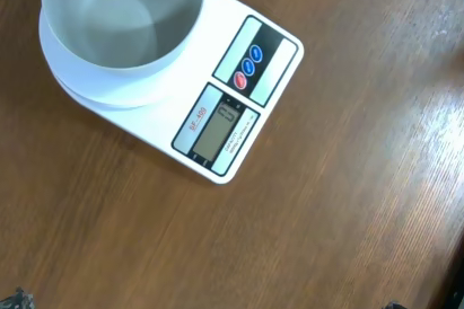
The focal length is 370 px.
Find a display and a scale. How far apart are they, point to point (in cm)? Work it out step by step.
Display: pixel (221, 123), depth: about 32.8 cm
Scale: pixel (193, 107), depth: about 32.5 cm
Difference in the image plane: about 2.8 cm
Depth difference = 32.8 - 32.5 = 0.3 cm
Distance = sqrt(difference in the image plane^2 + depth difference^2) = sqrt(2.8^2 + 0.3^2) = 2.8 cm
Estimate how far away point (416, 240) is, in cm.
33.9
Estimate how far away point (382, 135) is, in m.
0.346
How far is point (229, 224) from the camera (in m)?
0.339
